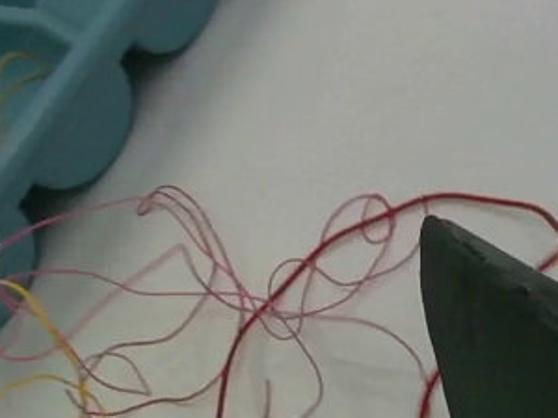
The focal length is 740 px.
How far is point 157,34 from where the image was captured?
50.5cm

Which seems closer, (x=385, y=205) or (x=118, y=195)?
(x=385, y=205)

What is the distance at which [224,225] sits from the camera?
0.43 metres

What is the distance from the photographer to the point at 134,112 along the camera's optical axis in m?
0.53

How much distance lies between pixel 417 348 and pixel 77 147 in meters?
0.25

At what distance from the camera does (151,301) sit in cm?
42.9

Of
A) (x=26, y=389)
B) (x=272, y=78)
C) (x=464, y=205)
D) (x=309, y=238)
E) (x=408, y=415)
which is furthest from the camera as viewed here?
(x=272, y=78)

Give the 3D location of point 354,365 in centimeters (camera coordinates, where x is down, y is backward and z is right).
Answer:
(7.2, -35.3, 3.5)

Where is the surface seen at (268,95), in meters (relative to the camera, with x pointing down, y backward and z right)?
(-0.074, -0.475, -0.007)

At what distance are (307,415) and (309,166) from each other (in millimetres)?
143

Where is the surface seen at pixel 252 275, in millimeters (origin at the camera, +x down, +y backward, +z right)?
(36, -407, -15)

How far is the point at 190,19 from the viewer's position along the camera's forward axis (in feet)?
1.72

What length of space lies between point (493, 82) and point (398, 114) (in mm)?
54

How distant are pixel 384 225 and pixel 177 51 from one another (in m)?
0.24

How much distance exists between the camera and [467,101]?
40.2 cm

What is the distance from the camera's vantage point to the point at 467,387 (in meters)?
0.12

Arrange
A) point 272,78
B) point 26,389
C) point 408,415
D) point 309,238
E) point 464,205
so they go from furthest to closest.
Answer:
point 272,78, point 26,389, point 309,238, point 464,205, point 408,415

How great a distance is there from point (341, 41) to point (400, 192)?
12.9 centimetres

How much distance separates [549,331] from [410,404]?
251mm

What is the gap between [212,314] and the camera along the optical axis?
0.41 meters

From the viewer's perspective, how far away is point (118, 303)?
0.44 meters

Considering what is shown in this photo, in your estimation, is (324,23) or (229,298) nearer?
(229,298)

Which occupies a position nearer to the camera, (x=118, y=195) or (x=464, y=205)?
(x=464, y=205)
